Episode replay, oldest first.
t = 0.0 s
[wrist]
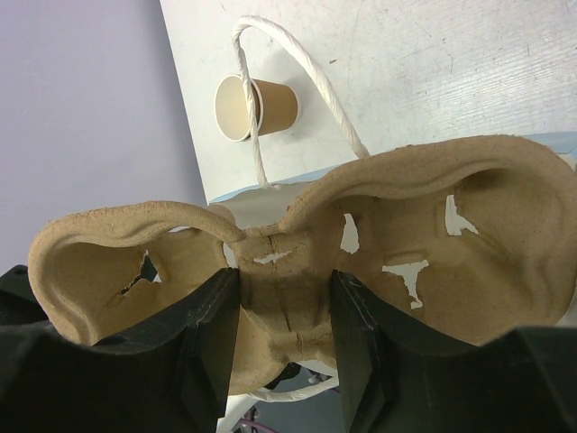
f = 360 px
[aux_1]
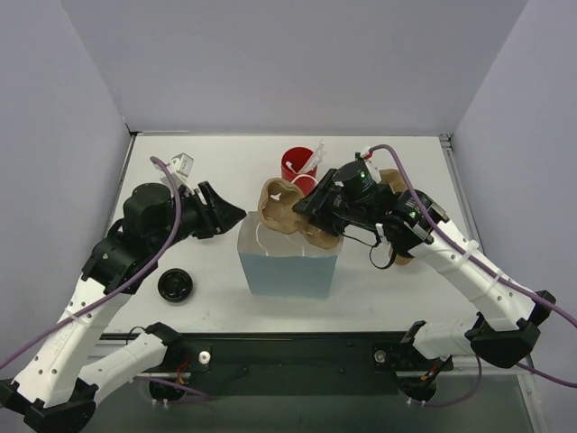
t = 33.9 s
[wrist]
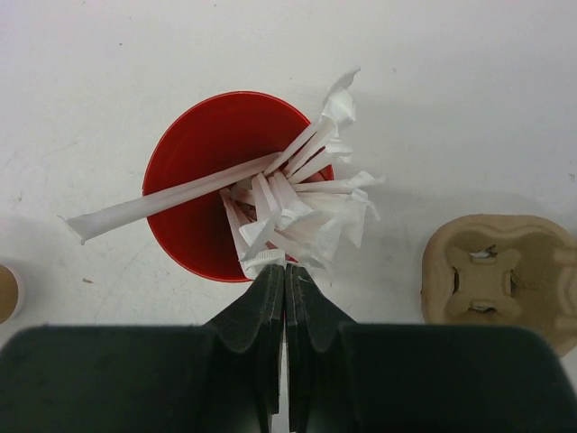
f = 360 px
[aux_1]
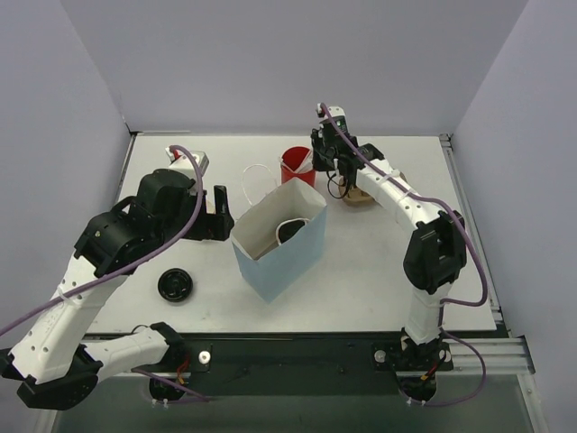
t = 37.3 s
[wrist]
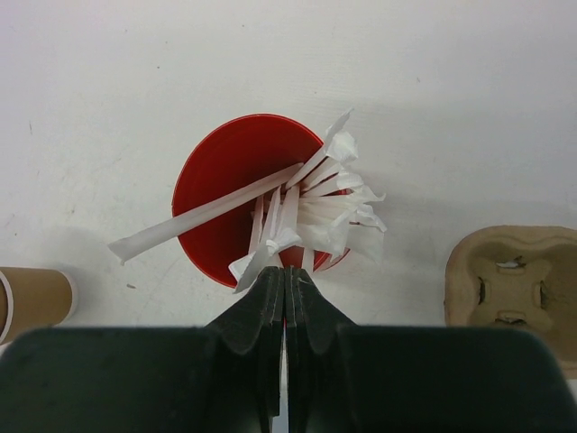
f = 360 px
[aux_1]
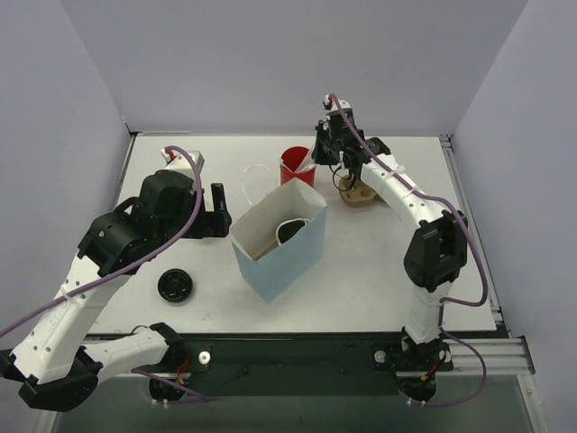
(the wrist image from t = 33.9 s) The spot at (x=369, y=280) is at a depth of 32.2 centimetres.
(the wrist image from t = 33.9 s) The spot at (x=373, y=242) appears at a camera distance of 32.5 centimetres.
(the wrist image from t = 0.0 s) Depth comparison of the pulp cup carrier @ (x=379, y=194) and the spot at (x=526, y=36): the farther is the spot at (x=526, y=36).
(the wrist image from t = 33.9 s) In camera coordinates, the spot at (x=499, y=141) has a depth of 31.6 centimetres.
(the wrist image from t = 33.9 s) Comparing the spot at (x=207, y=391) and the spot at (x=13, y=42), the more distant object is the spot at (x=13, y=42).
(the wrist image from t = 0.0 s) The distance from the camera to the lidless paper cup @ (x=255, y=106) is 45.2 centimetres.
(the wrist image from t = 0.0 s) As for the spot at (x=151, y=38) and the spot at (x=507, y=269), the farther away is the spot at (x=151, y=38).
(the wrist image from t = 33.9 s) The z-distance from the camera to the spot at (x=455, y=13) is 33.2 centimetres.
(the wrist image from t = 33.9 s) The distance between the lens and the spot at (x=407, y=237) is 32.1 centimetres.
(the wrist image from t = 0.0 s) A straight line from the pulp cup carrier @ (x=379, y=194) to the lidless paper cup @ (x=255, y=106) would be 36.1 centimetres long.
